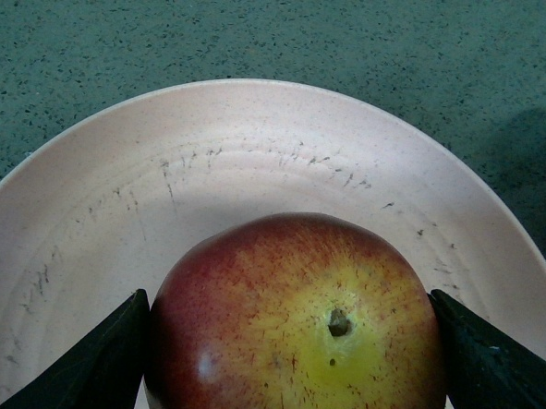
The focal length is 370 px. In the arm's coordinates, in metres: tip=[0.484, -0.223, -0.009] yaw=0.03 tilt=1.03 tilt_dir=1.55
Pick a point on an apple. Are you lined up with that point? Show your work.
Apple: pixel (294, 332)
Going straight down, the gripper lands at: (282, 304)
Gap right in the image ≈ -0.002 m
Gap up in the image ≈ -0.013 m
Image right, in the arm's axes = (cos(yaw), sin(yaw)) = (cos(0.03), sin(0.03)) = (1.000, 0.030)
Image up, in the arm's axes = (-sin(yaw), cos(yaw)) = (-0.030, 1.000)
Move = gap right * image right + gap up * image up = -0.002 * (1.000, 0.030) + (-0.013) * (-0.030, 1.000) = (-0.002, -0.013) m
Goal = tip + move = (0.484, -0.223) + (-0.002, -0.013) = (0.482, -0.236) m
Length of the move = sqrt((-0.002)^2 + (-0.013)^2) = 0.013 m
Lined up (within 0.02 m)? 0.013 < 0.02, so yes
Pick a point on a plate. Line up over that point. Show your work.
Plate: pixel (89, 223)
Going straight down, the gripper lands at: (282, 304)
Gap right in the image ≈ -0.072 m
Gap up in the image ≈ 0.043 m
Image right, in the arm's axes = (cos(yaw), sin(yaw)) = (cos(0.03), sin(0.03)) = (1.000, 0.030)
Image up, in the arm's axes = (-sin(yaw), cos(yaw)) = (-0.030, 1.000)
Move = gap right * image right + gap up * image up = -0.072 * (1.000, 0.030) + 0.043 * (-0.030, 1.000) = (-0.073, 0.041) m
Goal = tip + move = (0.484, -0.223) + (-0.073, 0.041) = (0.411, -0.182) m
Length of the move = sqrt((-0.073)^2 + 0.041^2) = 0.084 m
Lined up already (within 0.02 m)? 0.084 >= 0.02, so no
